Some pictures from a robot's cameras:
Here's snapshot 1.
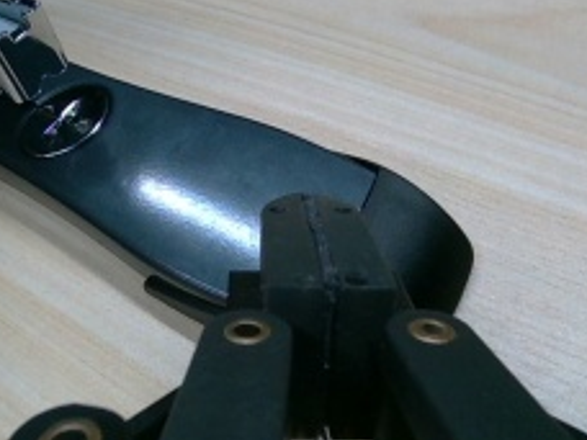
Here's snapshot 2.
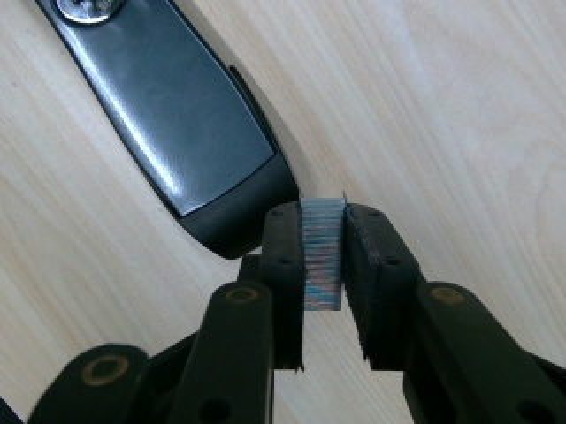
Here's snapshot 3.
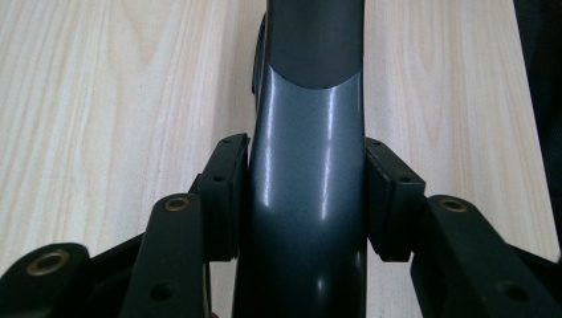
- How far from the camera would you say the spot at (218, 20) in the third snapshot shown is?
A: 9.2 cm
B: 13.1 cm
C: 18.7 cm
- C
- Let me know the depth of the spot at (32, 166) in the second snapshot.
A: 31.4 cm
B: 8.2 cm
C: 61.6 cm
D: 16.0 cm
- D
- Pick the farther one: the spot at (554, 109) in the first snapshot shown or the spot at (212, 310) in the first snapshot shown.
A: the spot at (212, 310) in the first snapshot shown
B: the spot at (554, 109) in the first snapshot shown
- B
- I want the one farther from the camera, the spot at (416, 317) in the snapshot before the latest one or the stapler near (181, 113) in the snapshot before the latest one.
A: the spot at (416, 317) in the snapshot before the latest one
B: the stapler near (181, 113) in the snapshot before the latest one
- B
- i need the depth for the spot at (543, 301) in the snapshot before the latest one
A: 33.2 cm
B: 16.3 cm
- B
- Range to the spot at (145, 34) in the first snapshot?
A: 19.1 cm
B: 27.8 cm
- A
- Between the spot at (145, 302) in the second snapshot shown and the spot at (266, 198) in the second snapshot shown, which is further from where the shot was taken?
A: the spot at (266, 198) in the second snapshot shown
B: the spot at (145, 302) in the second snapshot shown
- B
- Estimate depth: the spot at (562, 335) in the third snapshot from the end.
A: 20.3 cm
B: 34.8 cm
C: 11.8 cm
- C
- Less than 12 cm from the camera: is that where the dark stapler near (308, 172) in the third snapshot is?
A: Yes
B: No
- A
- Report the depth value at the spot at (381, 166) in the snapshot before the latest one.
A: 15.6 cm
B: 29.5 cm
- A
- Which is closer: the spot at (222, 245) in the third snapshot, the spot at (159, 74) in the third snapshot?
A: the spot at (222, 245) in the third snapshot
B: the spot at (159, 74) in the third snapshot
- A
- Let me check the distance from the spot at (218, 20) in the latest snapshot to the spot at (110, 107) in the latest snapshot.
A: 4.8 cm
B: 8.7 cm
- B
